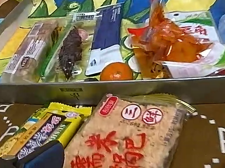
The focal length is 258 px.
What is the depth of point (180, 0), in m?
0.39
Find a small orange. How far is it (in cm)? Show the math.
Pixel: (115, 71)
Edges: (101, 72), (132, 71)
Span in pixels = sqrt((132 - 101)^2 + (72 - 71)^2) = 31 px
Actual span: about 3.2 cm
Depth = focal length * actual span / span in pixels = 258 * 3.2 / 31 = 26.6 cm
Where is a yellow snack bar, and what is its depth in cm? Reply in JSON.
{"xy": [40, 136], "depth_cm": 20.2}
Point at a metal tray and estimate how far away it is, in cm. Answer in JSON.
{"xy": [109, 89], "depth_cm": 23.2}
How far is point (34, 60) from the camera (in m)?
0.28
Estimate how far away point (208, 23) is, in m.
0.33
